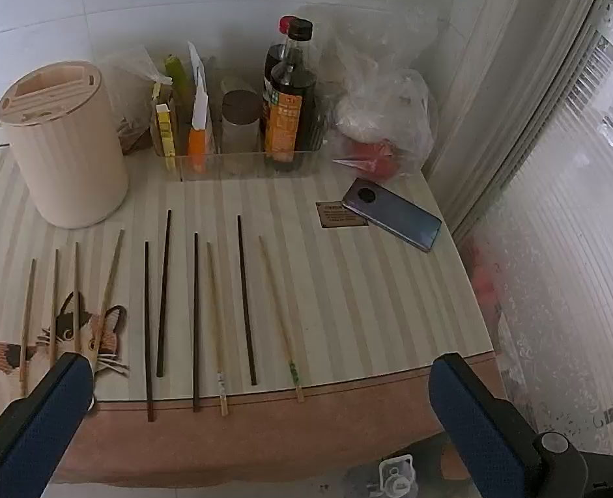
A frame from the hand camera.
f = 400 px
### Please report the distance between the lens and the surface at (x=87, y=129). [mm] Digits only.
399

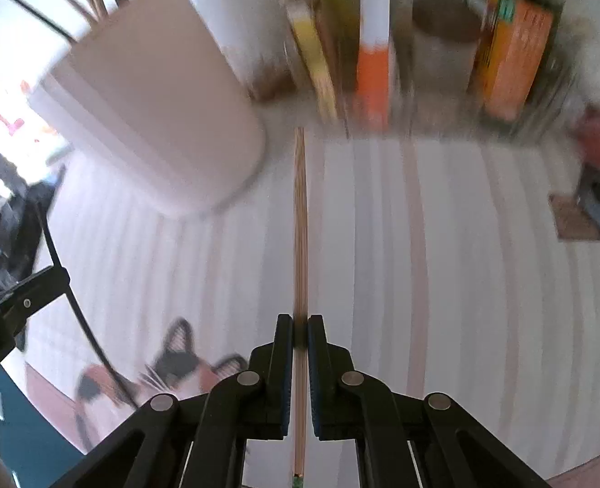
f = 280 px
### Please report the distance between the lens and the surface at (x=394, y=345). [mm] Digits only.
159

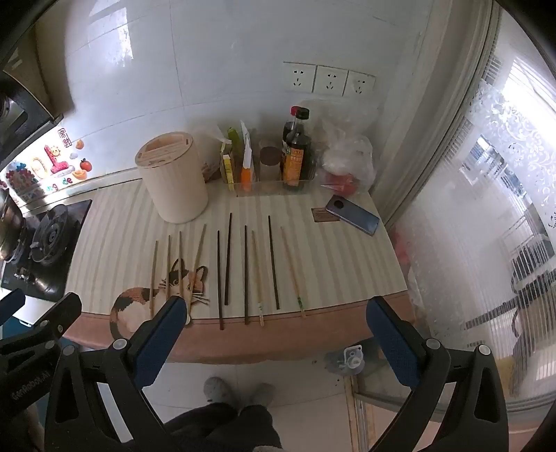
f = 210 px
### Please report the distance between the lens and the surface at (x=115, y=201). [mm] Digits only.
548

